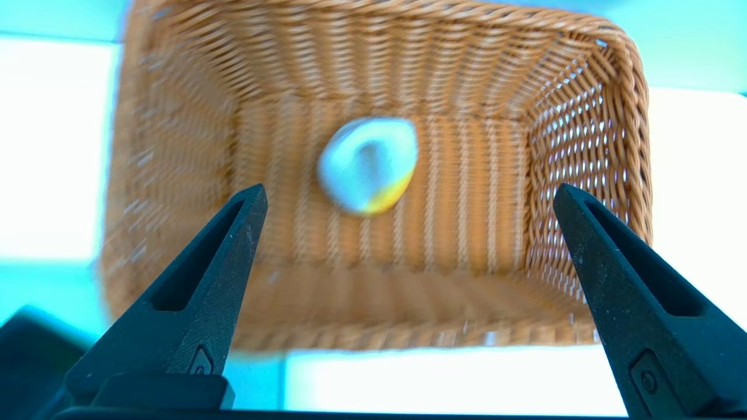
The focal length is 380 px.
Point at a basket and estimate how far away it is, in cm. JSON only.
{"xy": [515, 82], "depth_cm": 26.2}
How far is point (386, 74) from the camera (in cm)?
25.9
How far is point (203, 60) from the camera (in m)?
0.234
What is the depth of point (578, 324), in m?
0.207
